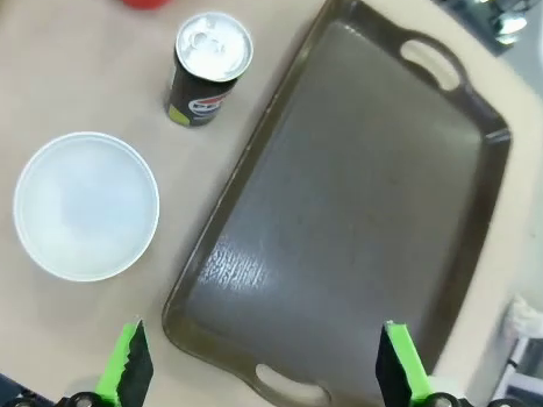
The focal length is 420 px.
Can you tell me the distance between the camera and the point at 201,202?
14.52 inches

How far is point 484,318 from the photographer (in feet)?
1.561

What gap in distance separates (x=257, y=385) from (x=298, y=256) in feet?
0.416

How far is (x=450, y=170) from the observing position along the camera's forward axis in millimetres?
458

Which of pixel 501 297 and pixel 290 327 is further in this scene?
pixel 501 297

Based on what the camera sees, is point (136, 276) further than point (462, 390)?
No

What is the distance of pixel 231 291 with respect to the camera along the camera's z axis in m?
0.370

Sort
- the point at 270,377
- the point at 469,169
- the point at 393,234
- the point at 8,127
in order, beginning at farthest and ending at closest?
the point at 469,169 → the point at 393,234 → the point at 270,377 → the point at 8,127

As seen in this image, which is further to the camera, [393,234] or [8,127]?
[393,234]

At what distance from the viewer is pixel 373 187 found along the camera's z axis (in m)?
0.422

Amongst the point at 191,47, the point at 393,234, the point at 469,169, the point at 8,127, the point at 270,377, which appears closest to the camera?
the point at 191,47

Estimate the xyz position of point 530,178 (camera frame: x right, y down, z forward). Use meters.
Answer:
(0.363, -0.037, 0.514)

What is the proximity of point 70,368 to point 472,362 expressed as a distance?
461 mm

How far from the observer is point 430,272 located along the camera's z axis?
17.36 inches

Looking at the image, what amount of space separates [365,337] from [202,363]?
0.167 meters

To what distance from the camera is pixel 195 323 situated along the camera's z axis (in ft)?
1.175

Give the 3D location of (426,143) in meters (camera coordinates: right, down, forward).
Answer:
(0.173, -0.067, 0.448)

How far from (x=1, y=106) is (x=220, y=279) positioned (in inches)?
10.02

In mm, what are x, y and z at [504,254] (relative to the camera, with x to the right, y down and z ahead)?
(304, 64, 490)

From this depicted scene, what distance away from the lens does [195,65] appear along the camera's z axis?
25.8cm

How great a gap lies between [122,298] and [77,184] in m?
0.106

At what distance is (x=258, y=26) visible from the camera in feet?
1.299

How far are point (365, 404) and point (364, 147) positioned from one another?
270 millimetres
